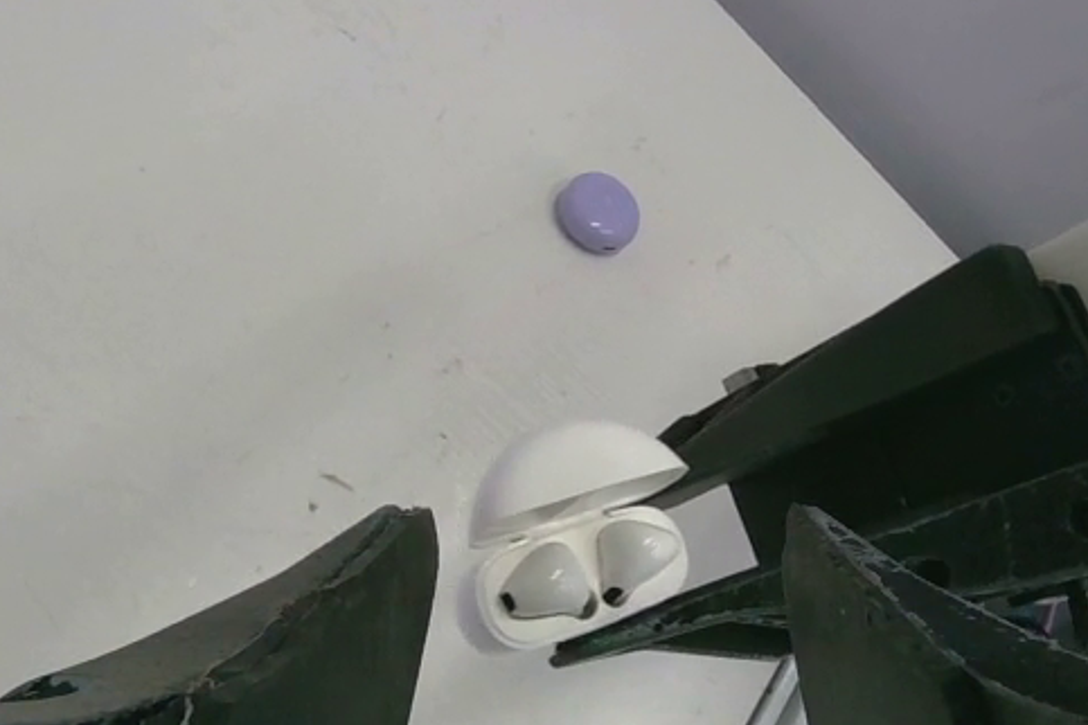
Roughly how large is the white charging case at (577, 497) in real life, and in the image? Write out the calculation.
Real size: about 4.1 cm
Edges: (576, 422), (581, 631)
Size in the image = sqrt((581 - 576)^2 + (631 - 422)^2) = 209 px
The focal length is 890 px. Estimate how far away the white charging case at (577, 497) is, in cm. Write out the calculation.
Distance = focal length * real size / size in the image = 890 * 4.1 / 209 = 17.5 cm
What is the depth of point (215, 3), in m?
0.463
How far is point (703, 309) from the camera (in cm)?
54.8
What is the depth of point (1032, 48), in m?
0.619
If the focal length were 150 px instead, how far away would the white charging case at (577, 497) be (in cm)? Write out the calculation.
Distance = focal length * real size / size in the image = 150 * 4.1 / 209 = 2.9 cm
